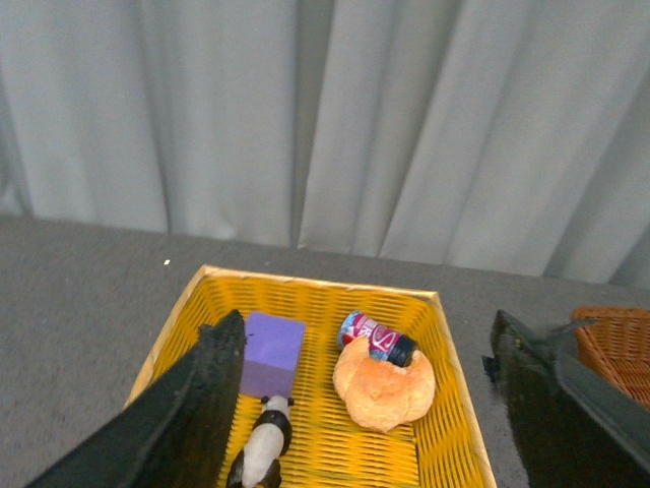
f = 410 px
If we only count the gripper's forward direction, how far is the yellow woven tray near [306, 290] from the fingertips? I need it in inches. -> 12.1 in
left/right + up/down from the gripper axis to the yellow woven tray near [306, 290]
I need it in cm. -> left: 3.1 cm, then down: 21.0 cm
